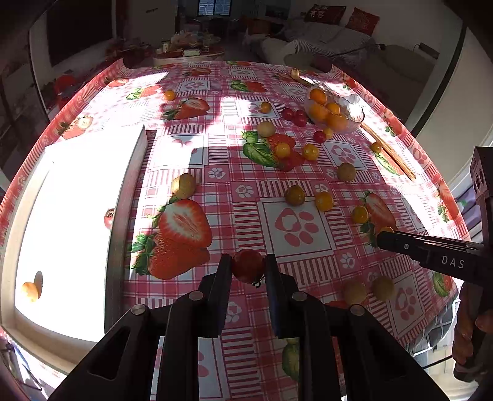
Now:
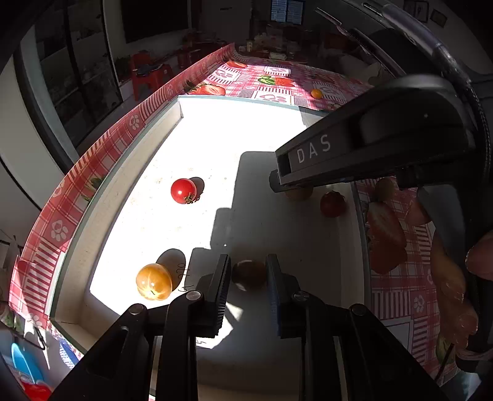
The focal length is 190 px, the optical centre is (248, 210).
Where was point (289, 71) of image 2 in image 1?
[165, 74]
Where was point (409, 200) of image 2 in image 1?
[236, 187]
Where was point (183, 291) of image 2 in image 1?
[44, 296]
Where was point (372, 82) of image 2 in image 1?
[287, 60]
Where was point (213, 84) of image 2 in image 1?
[85, 116]
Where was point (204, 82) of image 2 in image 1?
[78, 116]
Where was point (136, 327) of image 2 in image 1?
on the gripper
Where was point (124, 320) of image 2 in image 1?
on the gripper
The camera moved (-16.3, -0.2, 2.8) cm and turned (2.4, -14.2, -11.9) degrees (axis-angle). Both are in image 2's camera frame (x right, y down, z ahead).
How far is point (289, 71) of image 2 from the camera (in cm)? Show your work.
In image 1: (165, 74)
Lens distortion: too large to triangulate
Estimated depth ≈ 42.8 cm
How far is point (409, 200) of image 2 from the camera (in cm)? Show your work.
In image 1: (236, 187)
Lens distortion: too large to triangulate
Estimated depth ≈ 17.9 cm
